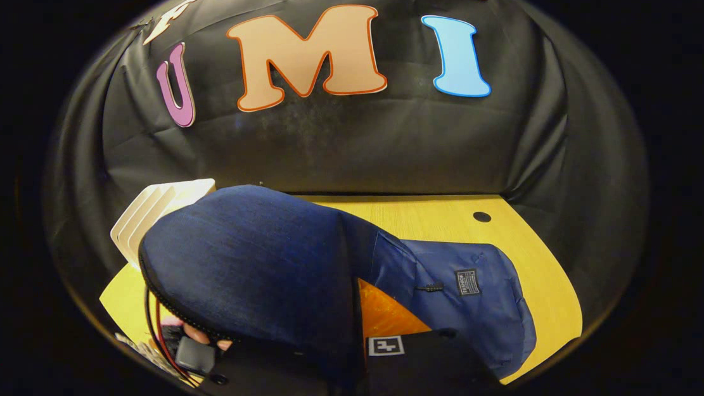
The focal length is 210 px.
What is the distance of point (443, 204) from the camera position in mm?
497

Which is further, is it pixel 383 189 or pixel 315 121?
pixel 383 189

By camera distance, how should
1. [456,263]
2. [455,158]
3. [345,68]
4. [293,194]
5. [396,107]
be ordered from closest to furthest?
[456,263], [345,68], [396,107], [455,158], [293,194]

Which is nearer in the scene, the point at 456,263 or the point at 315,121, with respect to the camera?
the point at 456,263

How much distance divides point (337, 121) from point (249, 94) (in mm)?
224

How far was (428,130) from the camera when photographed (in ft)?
1.394

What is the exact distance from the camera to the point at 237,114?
0.397m

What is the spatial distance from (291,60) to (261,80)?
83 millimetres

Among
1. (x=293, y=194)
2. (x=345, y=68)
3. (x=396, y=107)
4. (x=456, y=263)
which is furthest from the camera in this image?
(x=293, y=194)

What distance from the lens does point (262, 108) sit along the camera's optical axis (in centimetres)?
39.0

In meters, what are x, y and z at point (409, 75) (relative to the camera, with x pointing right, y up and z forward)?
(0.130, 0.308, 0.362)

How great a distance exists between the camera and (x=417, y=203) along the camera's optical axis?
509mm

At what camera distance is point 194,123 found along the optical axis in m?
0.400

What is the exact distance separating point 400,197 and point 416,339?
492 mm

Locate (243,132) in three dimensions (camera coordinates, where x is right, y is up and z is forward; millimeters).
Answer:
(-271, 187, 430)

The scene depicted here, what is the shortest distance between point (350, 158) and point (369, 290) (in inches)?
15.82

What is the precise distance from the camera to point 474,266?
0.218 meters

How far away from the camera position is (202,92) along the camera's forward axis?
13.70 inches

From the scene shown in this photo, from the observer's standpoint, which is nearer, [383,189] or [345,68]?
[345,68]

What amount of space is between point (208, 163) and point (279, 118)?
27.9cm

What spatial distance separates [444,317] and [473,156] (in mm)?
443

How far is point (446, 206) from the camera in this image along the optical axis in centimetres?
48.4

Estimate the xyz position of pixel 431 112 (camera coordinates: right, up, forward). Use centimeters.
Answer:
(18.3, 22.2, 40.3)
